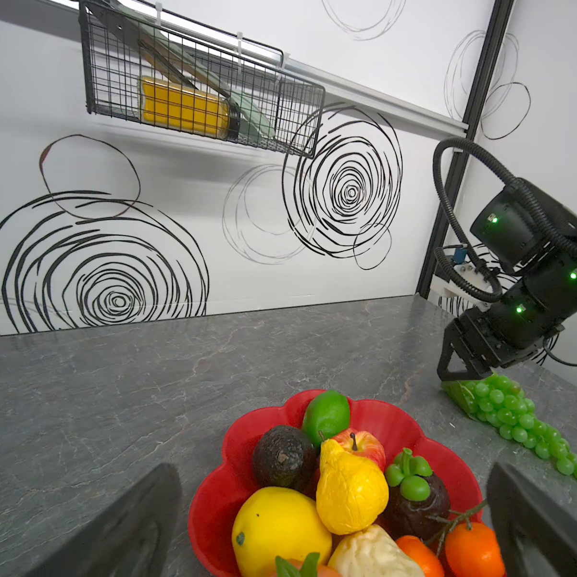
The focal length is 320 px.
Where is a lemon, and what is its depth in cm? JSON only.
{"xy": [278, 525], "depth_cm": 22.4}
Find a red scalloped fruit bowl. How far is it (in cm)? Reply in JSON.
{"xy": [227, 485], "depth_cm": 27.7}
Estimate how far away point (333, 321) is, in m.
0.683
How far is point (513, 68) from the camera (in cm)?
74.9
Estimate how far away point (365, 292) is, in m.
0.865
